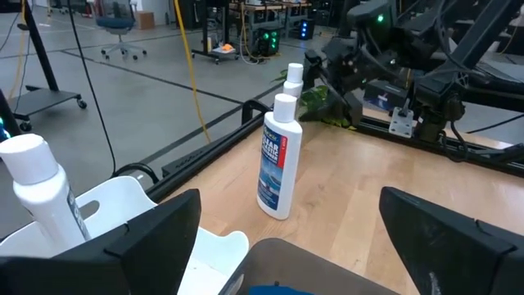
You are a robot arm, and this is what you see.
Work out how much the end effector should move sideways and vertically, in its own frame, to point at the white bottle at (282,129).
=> 1.2 cm to the right; 3.2 cm down
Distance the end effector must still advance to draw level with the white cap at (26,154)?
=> ~7.3 cm
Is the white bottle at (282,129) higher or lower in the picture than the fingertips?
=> higher
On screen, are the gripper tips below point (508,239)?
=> no
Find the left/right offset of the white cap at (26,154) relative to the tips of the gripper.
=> 17.5 cm to the left
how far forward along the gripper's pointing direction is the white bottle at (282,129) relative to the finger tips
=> ~21.7 cm
